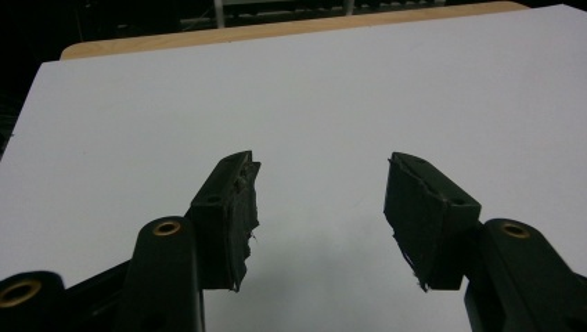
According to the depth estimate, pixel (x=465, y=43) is 401 millimeters from the camera.
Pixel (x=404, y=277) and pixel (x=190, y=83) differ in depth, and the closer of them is pixel (x=404, y=277).
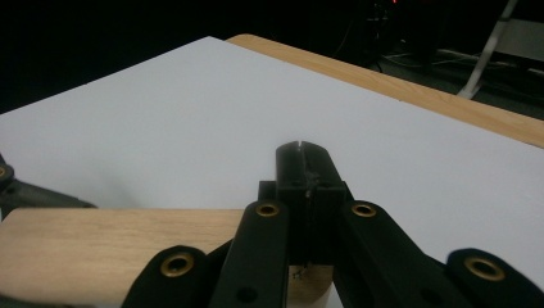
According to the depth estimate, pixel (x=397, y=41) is 1903 millimeters from the camera.
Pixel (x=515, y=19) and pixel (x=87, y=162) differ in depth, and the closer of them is pixel (x=87, y=162).
